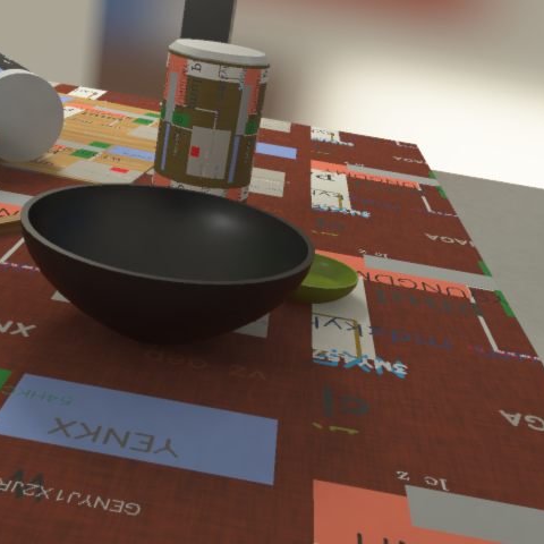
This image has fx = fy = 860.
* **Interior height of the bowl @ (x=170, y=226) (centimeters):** 5
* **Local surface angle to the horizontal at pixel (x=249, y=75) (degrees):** 90
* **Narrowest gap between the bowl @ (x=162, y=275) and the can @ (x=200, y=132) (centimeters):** 6
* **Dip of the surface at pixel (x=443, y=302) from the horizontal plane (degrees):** 0
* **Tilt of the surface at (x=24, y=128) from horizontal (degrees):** 90
